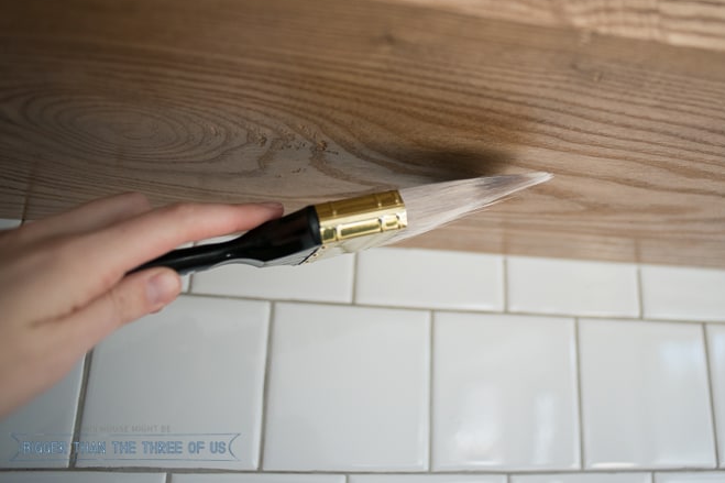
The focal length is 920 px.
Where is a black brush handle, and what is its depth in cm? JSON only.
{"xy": [251, 245], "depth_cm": 38.4}
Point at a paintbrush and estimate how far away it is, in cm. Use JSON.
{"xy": [349, 226], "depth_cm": 38.4}
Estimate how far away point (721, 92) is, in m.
0.370
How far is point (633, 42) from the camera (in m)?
0.340
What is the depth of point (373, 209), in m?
0.390
